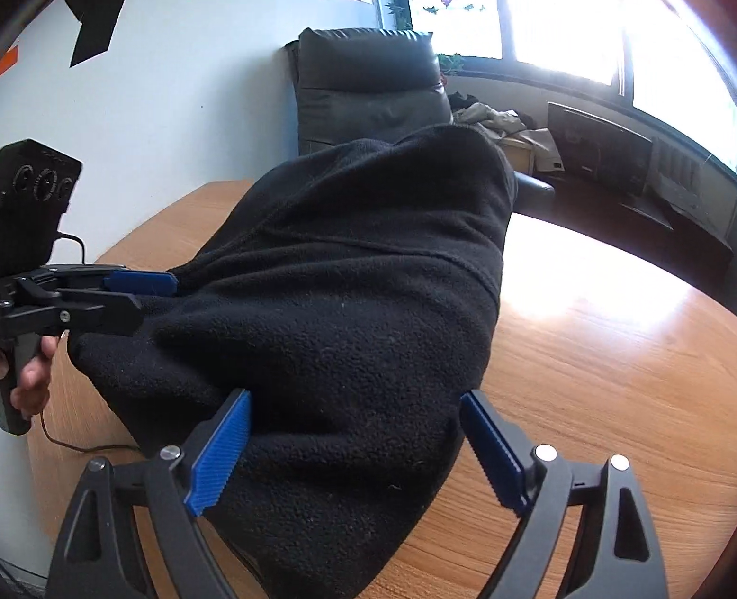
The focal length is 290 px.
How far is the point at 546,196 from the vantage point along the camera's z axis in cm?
71.5

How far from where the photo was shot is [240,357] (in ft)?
0.354

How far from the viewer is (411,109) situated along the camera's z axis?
84.9 centimetres

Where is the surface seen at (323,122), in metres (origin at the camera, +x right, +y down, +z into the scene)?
(-0.139, -0.567, 0.801)

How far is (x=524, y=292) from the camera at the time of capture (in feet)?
0.761

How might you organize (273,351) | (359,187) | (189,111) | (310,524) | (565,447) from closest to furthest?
1. (310,524)
2. (273,351)
3. (565,447)
4. (359,187)
5. (189,111)

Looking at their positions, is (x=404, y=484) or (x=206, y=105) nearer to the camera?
(x=404, y=484)

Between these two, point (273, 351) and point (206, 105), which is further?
point (206, 105)

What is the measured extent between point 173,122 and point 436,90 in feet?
2.905

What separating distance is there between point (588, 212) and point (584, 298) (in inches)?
39.31

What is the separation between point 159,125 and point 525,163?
1287 millimetres

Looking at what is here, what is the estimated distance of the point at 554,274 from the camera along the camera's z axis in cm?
24.6

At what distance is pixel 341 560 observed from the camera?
0.070 m

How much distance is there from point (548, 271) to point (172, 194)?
2.996ft

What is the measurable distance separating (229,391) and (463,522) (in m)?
0.133

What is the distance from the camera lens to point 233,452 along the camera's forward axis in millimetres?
80

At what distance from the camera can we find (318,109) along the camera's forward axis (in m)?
0.778

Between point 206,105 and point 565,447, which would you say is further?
point 206,105

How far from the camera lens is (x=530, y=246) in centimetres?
28.3

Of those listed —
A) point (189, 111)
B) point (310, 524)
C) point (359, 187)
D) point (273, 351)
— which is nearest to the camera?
point (310, 524)

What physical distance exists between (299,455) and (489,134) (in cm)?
124.9

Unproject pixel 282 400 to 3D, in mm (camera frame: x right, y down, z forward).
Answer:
(-33, 38, 102)

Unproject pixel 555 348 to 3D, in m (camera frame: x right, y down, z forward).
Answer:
(0.142, 0.035, 0.184)
